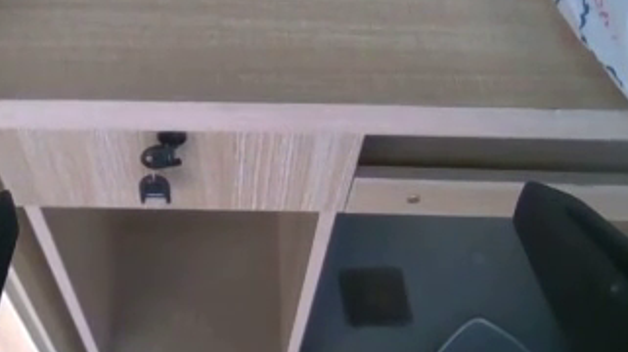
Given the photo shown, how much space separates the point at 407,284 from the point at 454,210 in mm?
585

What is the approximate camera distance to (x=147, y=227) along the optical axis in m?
1.005

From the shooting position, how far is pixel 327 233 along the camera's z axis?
602 millimetres

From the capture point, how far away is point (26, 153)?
1.492 feet

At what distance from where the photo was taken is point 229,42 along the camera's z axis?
0.458 meters

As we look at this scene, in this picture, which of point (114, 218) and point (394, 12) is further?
point (114, 218)

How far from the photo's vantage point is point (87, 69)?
1.392ft

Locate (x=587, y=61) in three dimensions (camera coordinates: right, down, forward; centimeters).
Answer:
(18.6, -7.7, 49.4)

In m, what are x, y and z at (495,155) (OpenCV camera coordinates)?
(0.143, -0.014, 0.556)

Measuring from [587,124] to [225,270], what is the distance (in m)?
0.630

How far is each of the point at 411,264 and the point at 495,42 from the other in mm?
711

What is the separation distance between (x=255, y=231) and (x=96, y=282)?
1.034 feet

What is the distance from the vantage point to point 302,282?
26.98 inches

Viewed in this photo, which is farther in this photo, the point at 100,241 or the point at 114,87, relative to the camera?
the point at 100,241

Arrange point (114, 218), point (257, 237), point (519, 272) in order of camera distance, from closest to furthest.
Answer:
1. point (114, 218)
2. point (257, 237)
3. point (519, 272)

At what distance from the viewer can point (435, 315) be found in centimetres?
110.2

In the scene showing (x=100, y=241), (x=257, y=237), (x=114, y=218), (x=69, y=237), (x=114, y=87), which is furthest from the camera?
(x=257, y=237)

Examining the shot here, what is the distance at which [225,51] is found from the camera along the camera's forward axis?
17.79 inches

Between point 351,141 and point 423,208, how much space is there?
0.379 feet

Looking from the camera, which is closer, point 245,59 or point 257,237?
point 245,59

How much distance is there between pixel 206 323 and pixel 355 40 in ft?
1.890

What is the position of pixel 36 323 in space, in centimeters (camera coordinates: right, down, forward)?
(-31.0, 16.5, 66.7)

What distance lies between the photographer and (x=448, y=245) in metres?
1.195
